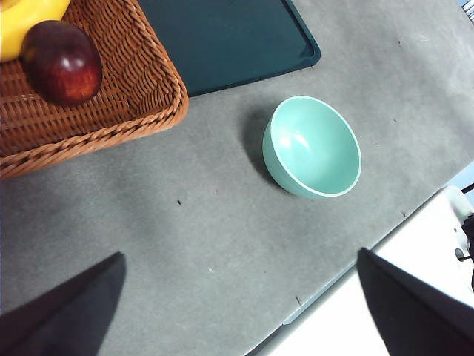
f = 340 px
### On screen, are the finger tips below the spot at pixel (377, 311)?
no

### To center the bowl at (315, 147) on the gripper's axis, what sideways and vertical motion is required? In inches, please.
right 3.6 inches; down 1.6 inches

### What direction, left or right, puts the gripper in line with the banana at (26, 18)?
left

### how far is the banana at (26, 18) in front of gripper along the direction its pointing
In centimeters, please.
approximately 19.9 centimeters

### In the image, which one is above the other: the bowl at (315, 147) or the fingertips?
the bowl at (315, 147)

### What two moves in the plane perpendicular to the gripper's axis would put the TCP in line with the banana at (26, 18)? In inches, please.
left 7.0 inches; up 3.8 inches

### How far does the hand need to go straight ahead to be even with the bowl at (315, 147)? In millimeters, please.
approximately 306 millimeters

